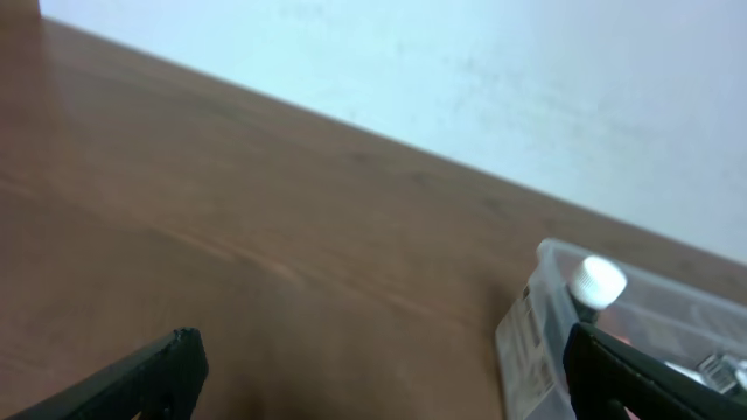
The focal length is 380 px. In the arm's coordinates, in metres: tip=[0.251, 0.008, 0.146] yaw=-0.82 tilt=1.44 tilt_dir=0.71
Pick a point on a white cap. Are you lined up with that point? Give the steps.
White cap: pixel (598, 285)
Spot straight below the gripper: below the picture
Offset right in the picture ≈ 0.167 m
Offset up in the picture ≈ 0.114 m
Picture right, in the arm's axes = (cos(yaw), sin(yaw)) = (cos(-0.82), sin(-0.82)) = (0.682, -0.731)
Picture up, in the arm's axes = (-sin(yaw), cos(yaw)) = (0.731, 0.682)
Move = offset right × picture right + offset up × picture up = 0.167 × (0.682, -0.731) + 0.114 × (0.731, 0.682) = (0.197, -0.044) m
Target = tip + move = (0.251, 0.008) + (0.197, -0.044) = (0.448, -0.036) m
Length of the move = √(0.197² + (-0.044)²) = 0.202 m
Lined up (within 0.02 m)? 0.202 ≥ 0.02, so no
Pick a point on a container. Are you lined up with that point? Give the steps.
Container: pixel (678, 322)
Spot straight below the gripper: below the picture
Offset right in the picture ≈ 0.309 m
Offset up in the picture ≈ 0.156 m
Picture right, in the arm's axes = (cos(yaw), sin(yaw)) = (cos(-0.82), sin(-0.82)) = (0.682, -0.731)
Picture up, in the arm's axes = (-sin(yaw), cos(yaw)) = (0.731, 0.682)
Move = offset right × picture right + offset up × picture up = 0.309 × (0.682, -0.731) + 0.156 × (0.731, 0.682) = (0.325, -0.119) m
Target = tip + move = (0.251, 0.008) + (0.325, -0.119) = (0.576, -0.111) m
Length of the move = √(0.325² + (-0.119)²) = 0.346 m
Lined up (within 0.02 m)? 0.346 ≥ 0.02, so no
